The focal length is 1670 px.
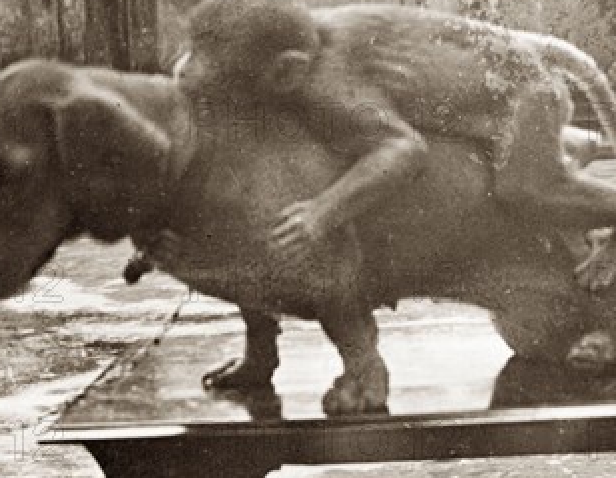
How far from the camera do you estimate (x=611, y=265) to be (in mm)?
2284

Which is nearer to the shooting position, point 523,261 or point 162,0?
point 523,261

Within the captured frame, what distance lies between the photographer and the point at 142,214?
2.15m

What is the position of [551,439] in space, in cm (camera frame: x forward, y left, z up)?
(212, -31, -26)

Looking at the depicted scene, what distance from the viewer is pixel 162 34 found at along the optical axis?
1331 centimetres

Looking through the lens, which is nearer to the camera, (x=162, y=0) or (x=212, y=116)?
(x=212, y=116)

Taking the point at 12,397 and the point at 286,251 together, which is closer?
the point at 286,251

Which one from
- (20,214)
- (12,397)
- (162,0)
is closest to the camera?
(20,214)

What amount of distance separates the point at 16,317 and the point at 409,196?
15.4 feet

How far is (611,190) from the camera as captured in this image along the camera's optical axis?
225 cm

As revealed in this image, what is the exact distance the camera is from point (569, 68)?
2349mm

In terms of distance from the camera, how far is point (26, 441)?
15.9ft

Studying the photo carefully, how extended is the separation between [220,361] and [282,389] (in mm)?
182

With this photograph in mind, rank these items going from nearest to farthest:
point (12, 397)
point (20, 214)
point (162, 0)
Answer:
point (20, 214) → point (12, 397) → point (162, 0)

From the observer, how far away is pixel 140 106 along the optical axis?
214 cm

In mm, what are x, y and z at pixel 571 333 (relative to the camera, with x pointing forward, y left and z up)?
(2302, -366, -132)

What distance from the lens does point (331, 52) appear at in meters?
2.21

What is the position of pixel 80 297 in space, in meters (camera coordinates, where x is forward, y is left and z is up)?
(7.09, 0.96, -0.25)

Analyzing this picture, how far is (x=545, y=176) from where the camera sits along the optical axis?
2238 millimetres

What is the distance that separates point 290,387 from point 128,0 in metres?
11.4

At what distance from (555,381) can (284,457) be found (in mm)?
388

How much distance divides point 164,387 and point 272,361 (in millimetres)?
159

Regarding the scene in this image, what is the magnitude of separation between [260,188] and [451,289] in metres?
0.33
